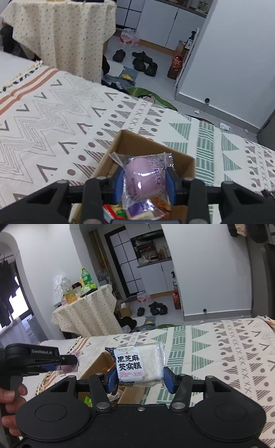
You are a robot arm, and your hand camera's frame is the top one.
<question>Report the point-to-point distance between the purple bun seen at (x=141, y=177) and the white cabinet seen at (x=167, y=21). Give it in inches. Number only.</question>
<answer>101.2</answer>
<question>More than 3.3 inches between the camera and the purple bun seen at (x=141, y=177)?</question>
<answer>Yes</answer>
<question>The surface at (x=79, y=78) is further than the bed seen at (x=26, y=123) by how much? Give it in inches. Number only.</question>
<answer>8.6</answer>
<question>How much distance separates the camera from the white cabinet seen at (x=167, y=21)? Give it in inches. Number only.</question>
<answer>90.4</answer>
<question>Along the camera's optical axis, how much farther is the floor seen at (x=159, y=87) than the round tabletop seen at (x=60, y=14)? Give it in inches. Number only.</question>
<answer>42.1</answer>
<question>What depth would a depth sensor at the camera report for the surface at (x=168, y=85)? Give it in inches. Number only.</question>
<answer>68.9</answer>
<question>Work out how far the surface at (x=201, y=219) is from the round tabletop seen at (x=60, y=14). Give it in inches. Number only.</question>
<answer>30.6</answer>
<question>From this vantage point, how far off is the surface at (x=232, y=45)? Give it in inches. Number only.</question>
<answer>47.1</answer>
